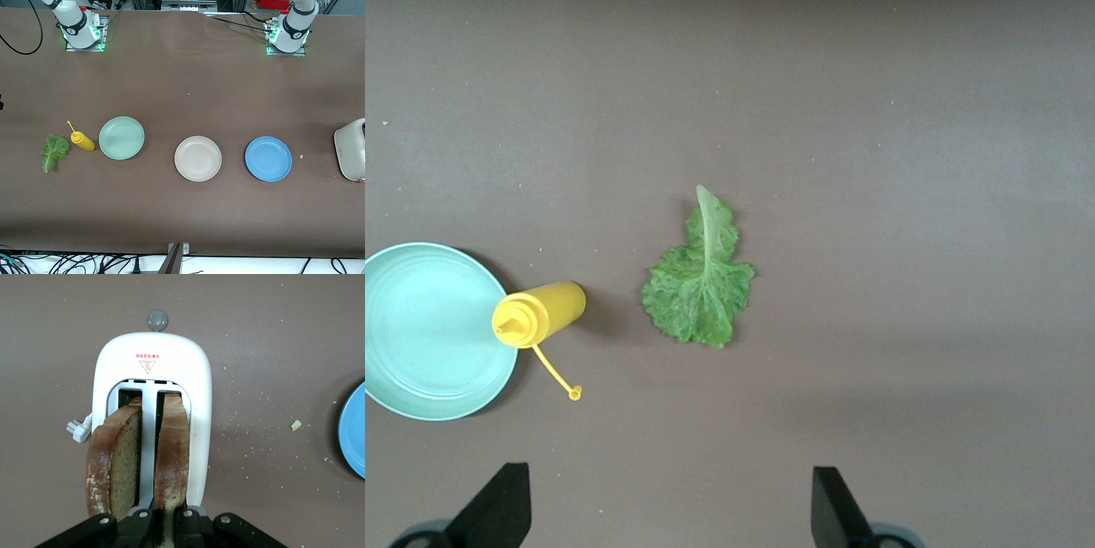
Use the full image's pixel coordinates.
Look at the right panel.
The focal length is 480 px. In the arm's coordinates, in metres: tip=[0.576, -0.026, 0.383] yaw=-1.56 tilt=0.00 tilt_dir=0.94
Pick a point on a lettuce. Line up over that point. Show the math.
Lettuce: pixel (703, 279)
Where the gripper would land: (694, 317)
Offset right in the image: about 0.009 m
Offset up in the image: about 0.043 m
Image right, in the arm's axes = (cos(yaw), sin(yaw)) = (cos(-1.56), sin(-1.56)) = (0.011, -1.000)
Image up, in the arm's axes = (-sin(yaw), cos(yaw)) = (1.000, 0.011)
Move = offset right * image right + offset up * image up = 0.009 * (0.011, -1.000) + 0.043 * (1.000, 0.011) = (0.043, -0.009) m
New position = tip + move = (0.576, -0.026) + (0.043, -0.009) = (0.619, -0.035) m
Distance to move = sqrt(0.043^2 + (-0.009)^2) = 0.044 m
Lined up to begin with (within 0.02 m)? 0.044 >= 0.02, so no
